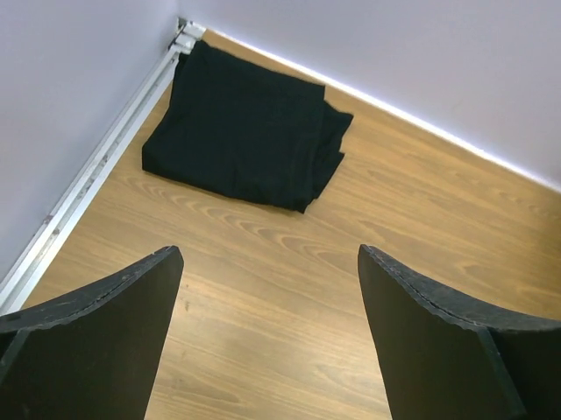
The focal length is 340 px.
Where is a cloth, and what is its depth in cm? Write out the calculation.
Position in the image: (248, 131)
Edge pixels: (169, 104), (336, 166)
Size in pixels = √((336 - 169)² + (166 - 104)²) = 178 px
Actual size ≈ 26.3 cm
Depth = focal length · actual size / size in pixels = 340 · 26.3 / 178 = 50.2 cm
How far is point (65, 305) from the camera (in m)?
0.083
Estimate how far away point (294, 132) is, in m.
0.525
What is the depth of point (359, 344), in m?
0.464
